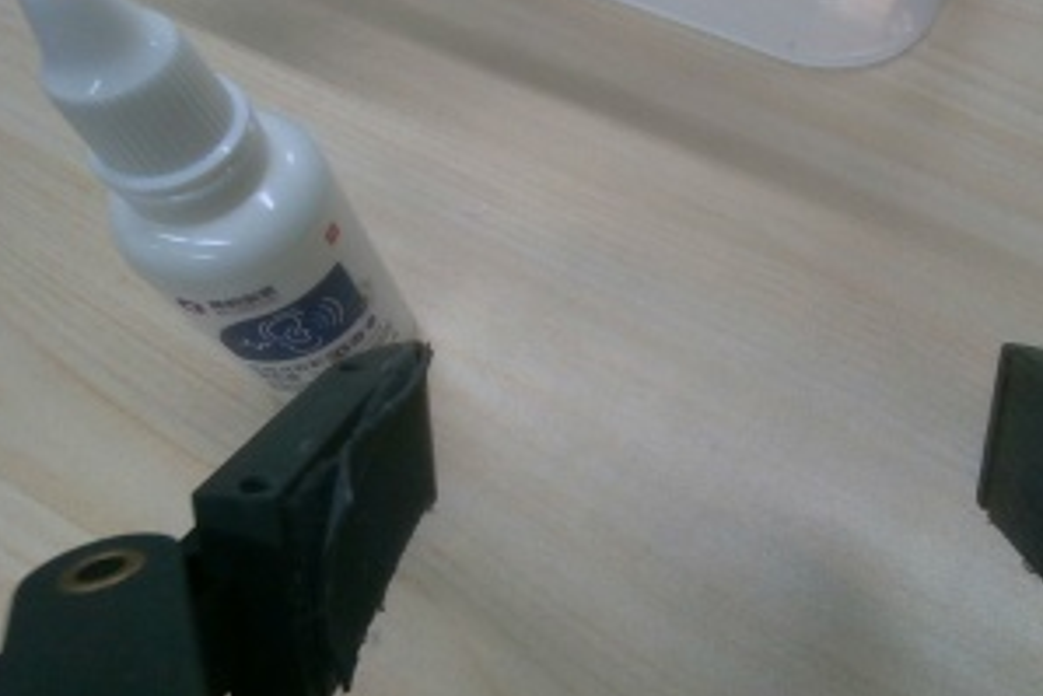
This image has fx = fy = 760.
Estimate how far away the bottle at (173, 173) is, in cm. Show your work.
Actual size ≈ 2.4 cm
Opposite edges: (109, 209), (277, 115)
Apparent size = √((277 − 109)² + (209 − 115)²) = 193 px
Distance from the camera = focal length × actual size ÷ apparent size = 760 × 2.4 ÷ 193 = 9.5 cm
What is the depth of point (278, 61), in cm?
18.7
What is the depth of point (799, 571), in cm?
12.8
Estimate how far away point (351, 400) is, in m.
0.08
